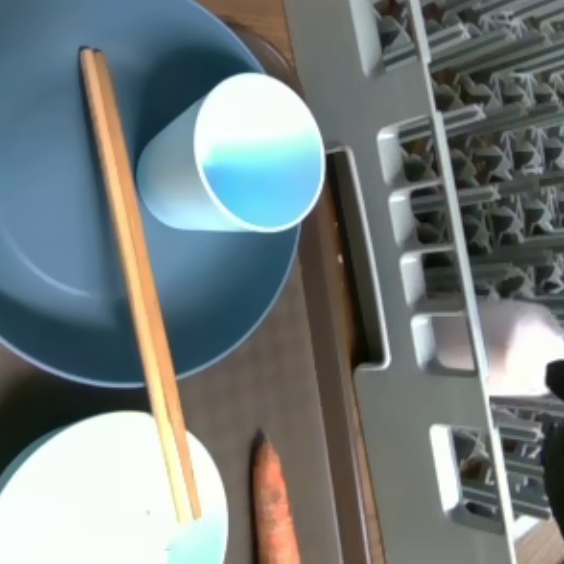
Is the light blue cup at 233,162 less than 1.6 inches wide from edge to edge?
=> no
In the wrist camera image, does the light blue cup need to be moved right or left to be at the plate at 79,515?
=> left
Should the plate at 79,515 go down or up in the frame in order to reach the light blue cup?
=> up
